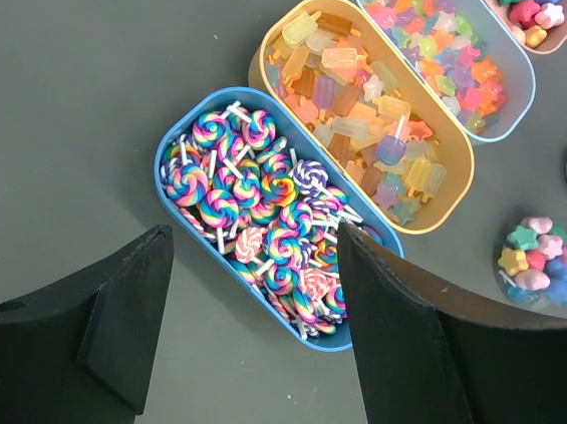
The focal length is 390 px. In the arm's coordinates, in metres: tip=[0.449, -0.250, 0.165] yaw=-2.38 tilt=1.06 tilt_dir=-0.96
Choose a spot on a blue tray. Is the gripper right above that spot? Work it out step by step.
Blue tray: at (253, 100)
Where the gripper would land: (214, 241)
Offset right in the picture ≈ 0.025 m
Offset up in the picture ≈ 0.096 m
Picture right, in the arm's axes = (cos(yaw), sin(yaw)) = (cos(-2.38), sin(-2.38)) = (-0.724, -0.690)
Picture up, in the arm's axes = (-sin(yaw), cos(yaw)) = (0.690, -0.724)
Move = offset right · picture right + offset up · picture up = 0.025 · (-0.724, -0.690) + 0.096 · (0.690, -0.724) = (0.048, -0.087) m
New position = tip + move = (0.449, -0.250) + (0.048, -0.087) = (0.497, -0.337) m
Length of the move = √(0.048² + (-0.087)²) = 0.099 m
Lined up (within 0.02 m)? 0.099 ≥ 0.02, so no
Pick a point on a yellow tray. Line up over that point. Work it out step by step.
Yellow tray: at (454, 150)
Where the gripper would land: (214, 241)
Offset right in the picture ≈ 0.196 m
Offset up in the picture ≈ 0.073 m
Picture right, in the arm's axes = (cos(yaw), sin(yaw)) = (cos(-2.38), sin(-2.38)) = (-0.724, -0.690)
Picture up, in the arm's axes = (-sin(yaw), cos(yaw)) = (0.690, -0.724)
Move = offset right · picture right + offset up · picture up = 0.196 · (-0.724, -0.690) + 0.073 · (0.690, -0.724) = (-0.092, -0.188) m
New position = tip + move = (0.449, -0.250) + (-0.092, -0.188) = (0.357, -0.438) m
Length of the move = √((-0.092)² + (-0.188)²) = 0.209 m
Lined up before the move (within 0.02 m)? 0.209 ≥ 0.02, so no
